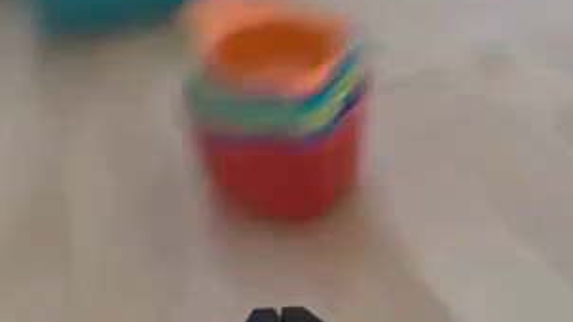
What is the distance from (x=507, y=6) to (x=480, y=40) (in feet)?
0.134

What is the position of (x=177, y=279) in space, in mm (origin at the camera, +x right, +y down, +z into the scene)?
(-47, 51, 256)

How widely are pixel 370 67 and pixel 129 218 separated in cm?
16.3

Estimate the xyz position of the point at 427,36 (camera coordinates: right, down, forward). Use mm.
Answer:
(80, -71, 378)

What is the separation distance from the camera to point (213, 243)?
0.884ft

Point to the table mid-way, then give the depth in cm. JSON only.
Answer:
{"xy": [118, 281], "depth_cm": 25.7}

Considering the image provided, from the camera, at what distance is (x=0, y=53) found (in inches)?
16.45

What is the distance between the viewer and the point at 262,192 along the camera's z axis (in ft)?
0.880

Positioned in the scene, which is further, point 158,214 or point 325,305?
point 158,214

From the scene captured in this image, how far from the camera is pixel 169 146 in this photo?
12.73 inches

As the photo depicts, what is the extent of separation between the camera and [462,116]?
320mm

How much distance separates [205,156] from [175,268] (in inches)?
2.00

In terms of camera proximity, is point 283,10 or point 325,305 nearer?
point 325,305

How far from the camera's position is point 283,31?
279 millimetres

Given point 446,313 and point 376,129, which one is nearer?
point 446,313

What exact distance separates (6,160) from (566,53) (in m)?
0.307

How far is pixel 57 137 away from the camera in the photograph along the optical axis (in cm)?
34.0

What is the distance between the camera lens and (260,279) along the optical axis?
0.252 metres
